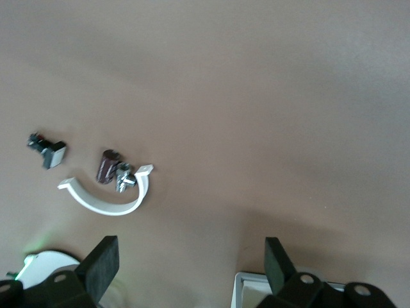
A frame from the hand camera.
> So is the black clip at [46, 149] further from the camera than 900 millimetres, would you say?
no
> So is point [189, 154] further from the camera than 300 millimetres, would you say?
yes
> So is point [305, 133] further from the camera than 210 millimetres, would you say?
yes
